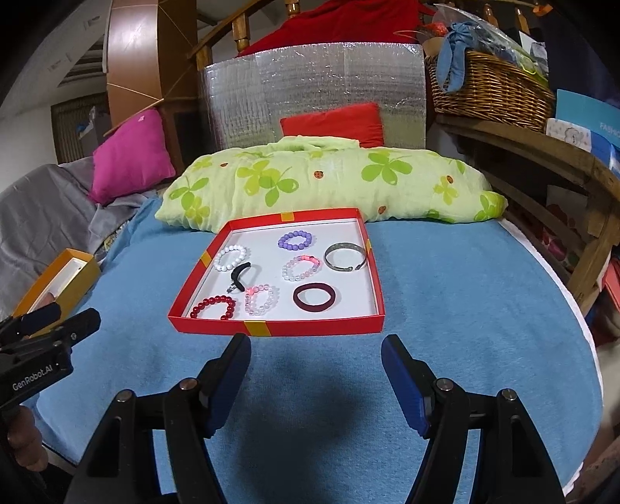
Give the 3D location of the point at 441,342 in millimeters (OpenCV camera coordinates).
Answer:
(142, 77, 231)

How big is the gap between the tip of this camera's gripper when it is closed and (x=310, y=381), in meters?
0.11

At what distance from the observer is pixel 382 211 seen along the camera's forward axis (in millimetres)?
436

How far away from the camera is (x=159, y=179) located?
0.69m

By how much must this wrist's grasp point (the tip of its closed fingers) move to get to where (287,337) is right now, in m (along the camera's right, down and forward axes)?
(-0.031, 0.036, 0.133)

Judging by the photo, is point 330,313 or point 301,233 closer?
point 330,313

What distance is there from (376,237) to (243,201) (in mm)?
285

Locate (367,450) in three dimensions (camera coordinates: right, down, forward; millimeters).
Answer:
(45, 150, 157)

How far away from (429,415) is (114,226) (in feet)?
2.82

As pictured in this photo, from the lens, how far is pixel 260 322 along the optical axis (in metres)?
0.25

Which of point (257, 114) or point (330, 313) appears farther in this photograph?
point (257, 114)

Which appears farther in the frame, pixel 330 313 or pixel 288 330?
pixel 330 313

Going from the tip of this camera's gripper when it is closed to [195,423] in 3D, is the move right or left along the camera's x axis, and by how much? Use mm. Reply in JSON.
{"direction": "left", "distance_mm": 38}

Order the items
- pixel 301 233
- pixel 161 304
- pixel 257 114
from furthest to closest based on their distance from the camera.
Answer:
pixel 257 114
pixel 301 233
pixel 161 304

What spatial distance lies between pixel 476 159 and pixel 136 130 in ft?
4.72

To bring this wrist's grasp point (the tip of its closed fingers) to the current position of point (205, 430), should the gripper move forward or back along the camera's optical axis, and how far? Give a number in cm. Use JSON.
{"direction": "back", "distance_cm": 7.0}

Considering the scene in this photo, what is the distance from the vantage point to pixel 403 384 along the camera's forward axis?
0.269 ft

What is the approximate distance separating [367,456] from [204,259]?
0.36m

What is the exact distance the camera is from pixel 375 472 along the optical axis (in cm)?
14.0

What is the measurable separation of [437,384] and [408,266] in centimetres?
29.0

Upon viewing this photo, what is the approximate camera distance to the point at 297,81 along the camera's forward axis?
2.493 ft

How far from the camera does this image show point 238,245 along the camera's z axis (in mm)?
416

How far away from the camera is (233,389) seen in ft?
0.28

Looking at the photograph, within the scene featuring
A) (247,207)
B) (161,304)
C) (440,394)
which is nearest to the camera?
(440,394)

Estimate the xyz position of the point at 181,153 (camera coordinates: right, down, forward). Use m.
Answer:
(-0.590, -0.533, 0.847)

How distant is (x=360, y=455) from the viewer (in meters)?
0.15

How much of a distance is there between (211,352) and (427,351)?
24.3 cm
